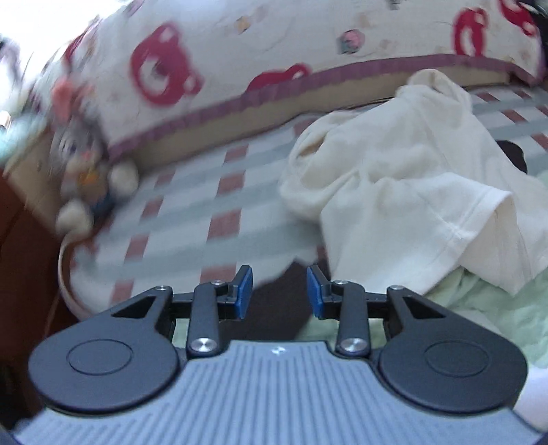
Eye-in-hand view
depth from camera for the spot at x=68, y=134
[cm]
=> Roughly 55.4 centimetres
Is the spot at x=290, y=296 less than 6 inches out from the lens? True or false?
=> False
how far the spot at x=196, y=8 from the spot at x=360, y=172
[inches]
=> Roughly 22.9 inches
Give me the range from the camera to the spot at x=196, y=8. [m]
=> Roughly 0.483 metres
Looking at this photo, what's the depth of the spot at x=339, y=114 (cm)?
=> Roughly 47.3 centimetres
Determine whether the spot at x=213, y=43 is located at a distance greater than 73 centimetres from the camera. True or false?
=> False
